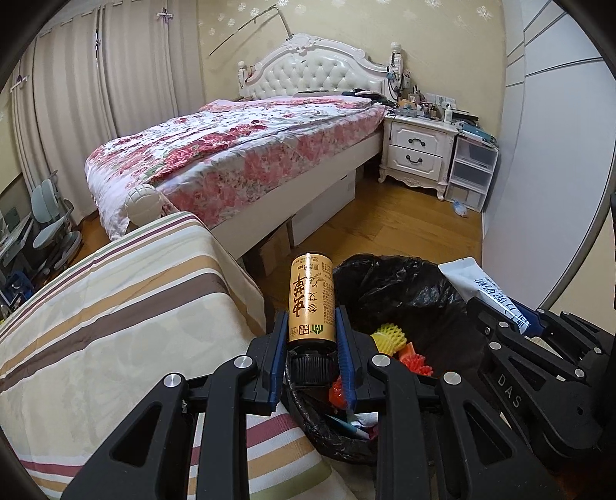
Seen from the camera, pixel (204, 213) lies at a depth of 24.1 inches.
Between the floral cover at (238, 150) and pixel (399, 245), the one more in the foreground is the floral cover at (238, 150).
Taking depth into account, the black-bagged trash bin at (404, 284) and the white nightstand at (419, 152) are 58.7 inches apart.
In camera coordinates, pixel (148, 205) has a depth of 16.3 inches.
Going straight from the floral cover at (238, 150) to pixel (204, 213) covers 8.7 inches.
The small amber bottle at (310, 302) is at a depth of 4.3 inches.
The real-world distance between the small amber bottle at (310, 302) and pixel (148, 205) is approximately 19.2 inches.
Along the camera's viewing axis, the black-bagged trash bin at (404, 284) is 12.3 inches out.
